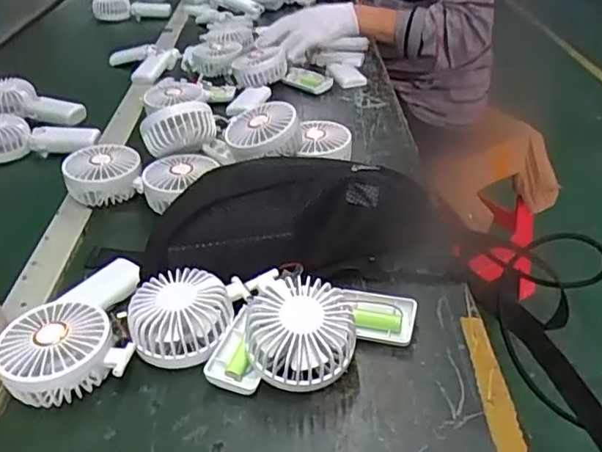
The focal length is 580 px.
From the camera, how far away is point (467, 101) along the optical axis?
1187mm

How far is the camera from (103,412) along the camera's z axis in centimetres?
45.6

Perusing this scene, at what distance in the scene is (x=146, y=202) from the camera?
2.189ft

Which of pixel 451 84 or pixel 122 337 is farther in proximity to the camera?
pixel 451 84

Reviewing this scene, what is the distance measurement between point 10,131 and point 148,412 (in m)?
0.54

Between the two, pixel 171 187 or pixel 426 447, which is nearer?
pixel 426 447

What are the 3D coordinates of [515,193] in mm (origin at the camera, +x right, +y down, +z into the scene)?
(478, -73, 1293)

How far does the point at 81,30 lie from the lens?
1.35 metres

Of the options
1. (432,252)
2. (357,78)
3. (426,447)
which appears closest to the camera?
(426,447)

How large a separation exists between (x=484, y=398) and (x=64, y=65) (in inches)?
47.87

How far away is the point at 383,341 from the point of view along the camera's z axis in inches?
19.19

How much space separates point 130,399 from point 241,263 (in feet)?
0.50

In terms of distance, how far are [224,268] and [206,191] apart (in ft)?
0.36

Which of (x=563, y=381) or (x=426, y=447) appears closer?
(x=426, y=447)

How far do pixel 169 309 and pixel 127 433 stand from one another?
0.10 metres

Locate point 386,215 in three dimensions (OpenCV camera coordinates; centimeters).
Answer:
(8.1, -1.0, 55.4)

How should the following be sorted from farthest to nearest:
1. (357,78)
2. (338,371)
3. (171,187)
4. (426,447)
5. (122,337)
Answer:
(357,78) → (171,187) → (122,337) → (338,371) → (426,447)

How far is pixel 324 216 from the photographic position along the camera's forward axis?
545mm

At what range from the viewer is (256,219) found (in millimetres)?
540

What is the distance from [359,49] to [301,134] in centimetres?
41.3

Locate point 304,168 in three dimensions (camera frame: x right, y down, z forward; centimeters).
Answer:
(0.4, -5.6, 56.9)

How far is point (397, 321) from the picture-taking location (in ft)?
1.61

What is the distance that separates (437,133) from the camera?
45.65 inches
